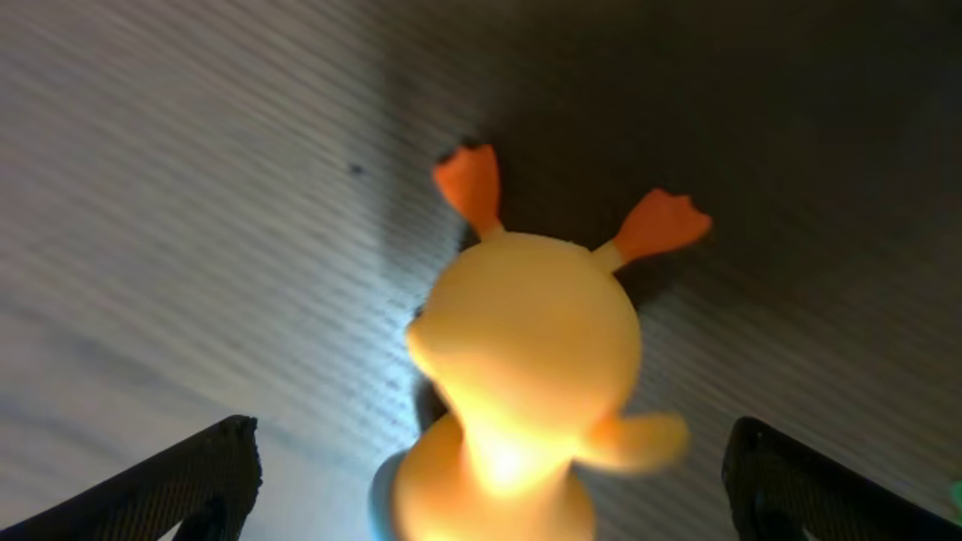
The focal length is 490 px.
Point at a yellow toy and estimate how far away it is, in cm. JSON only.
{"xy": [526, 335], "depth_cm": 9.0}
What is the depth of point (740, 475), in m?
0.085
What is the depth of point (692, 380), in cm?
13.8
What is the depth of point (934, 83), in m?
0.107
